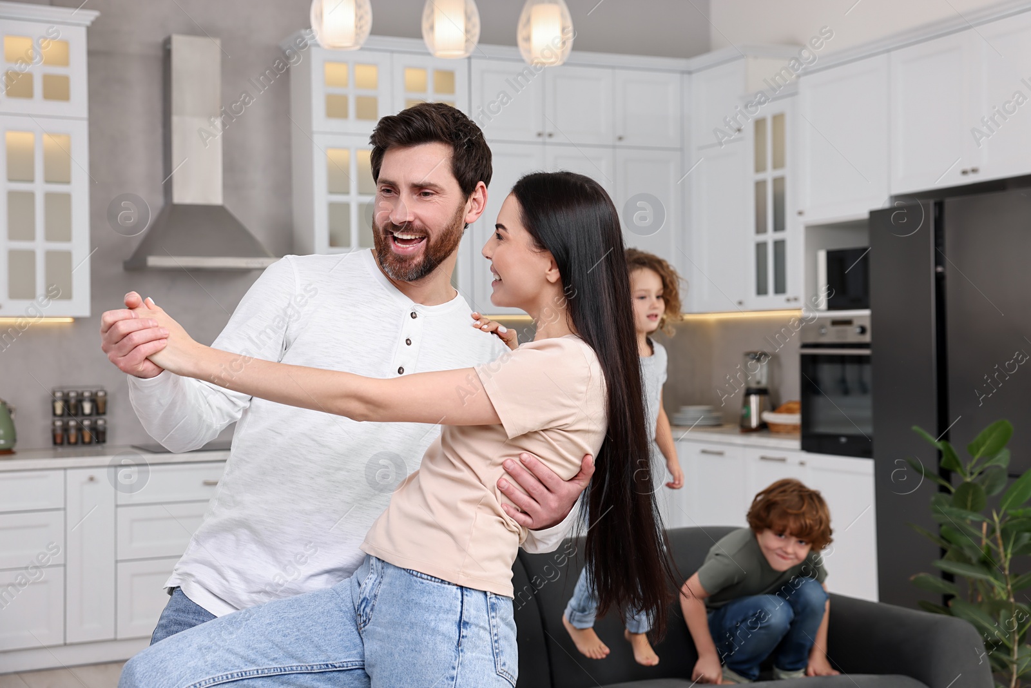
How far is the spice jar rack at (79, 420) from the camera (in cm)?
445.7
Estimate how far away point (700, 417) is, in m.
5.195
